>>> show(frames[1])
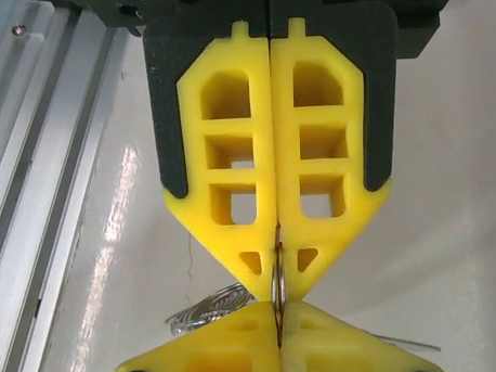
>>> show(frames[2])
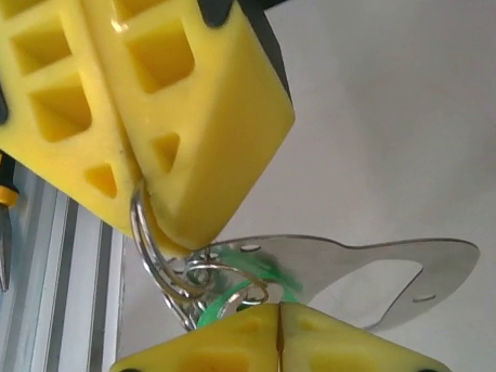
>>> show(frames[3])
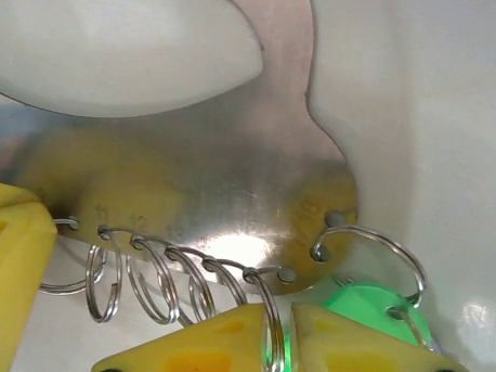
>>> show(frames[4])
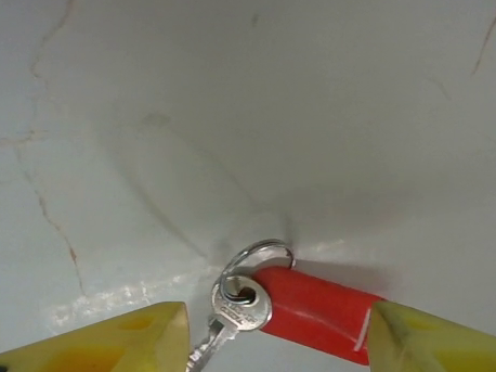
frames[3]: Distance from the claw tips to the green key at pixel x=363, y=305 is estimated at 19 millimetres.
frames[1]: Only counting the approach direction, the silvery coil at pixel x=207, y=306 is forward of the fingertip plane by 112 millimetres.
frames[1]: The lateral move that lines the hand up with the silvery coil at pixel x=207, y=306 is 40 millimetres left.
